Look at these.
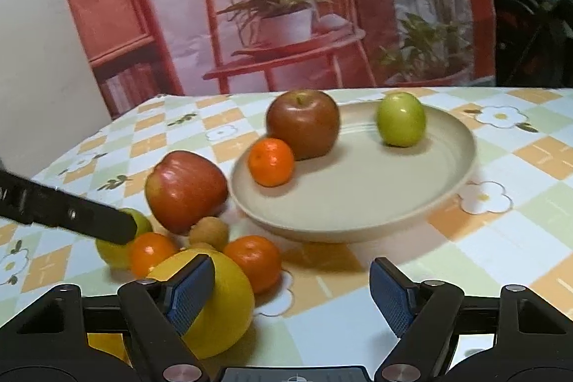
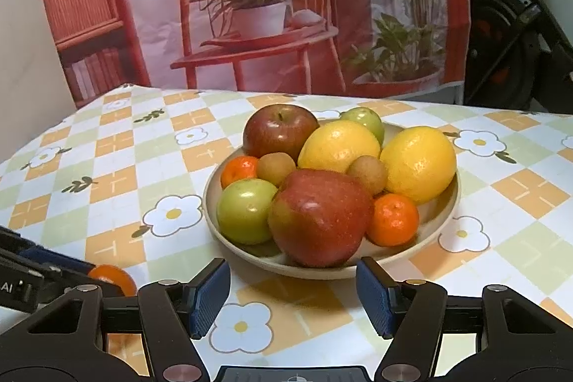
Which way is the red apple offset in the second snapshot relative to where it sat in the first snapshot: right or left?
Right

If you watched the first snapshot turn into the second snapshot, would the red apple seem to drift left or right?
Right

